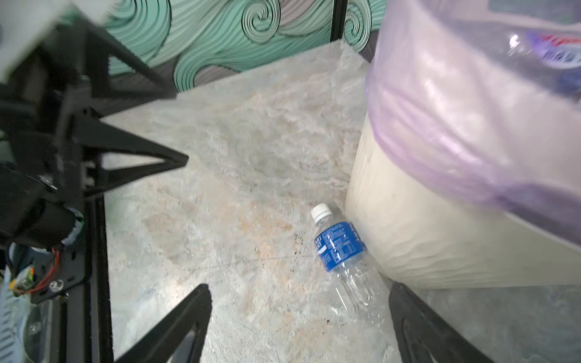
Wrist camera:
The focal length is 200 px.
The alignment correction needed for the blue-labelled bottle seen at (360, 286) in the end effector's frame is 96mm to the right and 191mm down.
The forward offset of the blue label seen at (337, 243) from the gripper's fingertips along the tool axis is 150mm.
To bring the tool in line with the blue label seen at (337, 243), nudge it right.
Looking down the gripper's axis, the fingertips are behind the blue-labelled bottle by 147mm.
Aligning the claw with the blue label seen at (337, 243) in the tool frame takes 56mm to the right and 113mm down.
